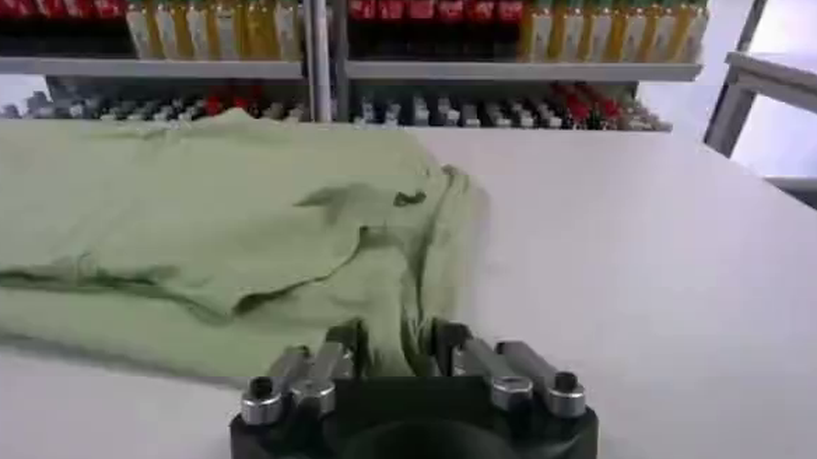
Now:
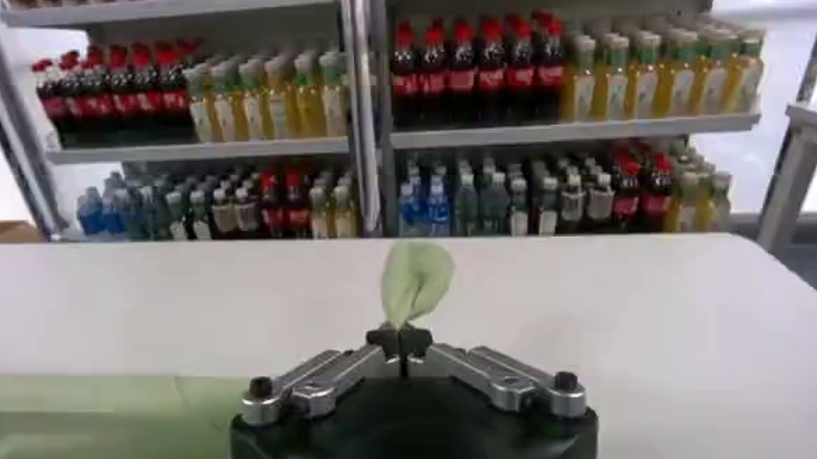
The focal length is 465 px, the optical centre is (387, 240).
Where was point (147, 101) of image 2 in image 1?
[75, 5]
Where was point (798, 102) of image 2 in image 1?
[737, 51]
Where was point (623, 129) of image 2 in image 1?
[576, 72]
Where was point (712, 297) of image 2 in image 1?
[659, 176]
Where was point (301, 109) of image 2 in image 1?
[251, 29]
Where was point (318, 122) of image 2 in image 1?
[269, 44]
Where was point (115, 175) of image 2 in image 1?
[39, 95]
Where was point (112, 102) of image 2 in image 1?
[33, 3]
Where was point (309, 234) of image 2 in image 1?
hidden
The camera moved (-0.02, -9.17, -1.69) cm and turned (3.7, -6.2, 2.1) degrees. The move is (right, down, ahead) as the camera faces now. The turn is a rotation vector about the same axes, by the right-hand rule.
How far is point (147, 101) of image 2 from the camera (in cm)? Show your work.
Match in image 1: (75, 5)
Lens distortion: small
Without the rotation = (75, 5) rotated by (-3.7, 6.2, -2.1) degrees = (144, 64)
Parallax in y = 64 - 101 = -37 px
Pixels from centre = 64 - 240 = -176 px
Depth = (focal length * move down - pixels from centre * move ahead) / parallax = (465 * (-9.17) - (-176) * (-1.69)) / (-37) = (-4264.05 - 297.44) / (-37) = -4561.49 / (-37) = 123.3 cm
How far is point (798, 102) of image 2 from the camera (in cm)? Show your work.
Match in image 1: (737, 51)
Lens distortion: small
Without the rotation = (737, 51) rotated by (-3.7, 6.2, -2.1) degrees = (805, 55)
Parallax in y = 55 - 102 = -47 px
Pixels from centre = 55 - 240 = -185 px
Depth = (focal length * move down - pixels from centre * move ahead) / parallax = (465 * (-9.17) - (-185) * (-1.69)) / (-47) = (-4264.05 - 312.65) / (-47) = -4576.7 / (-47) = 97.4 cm
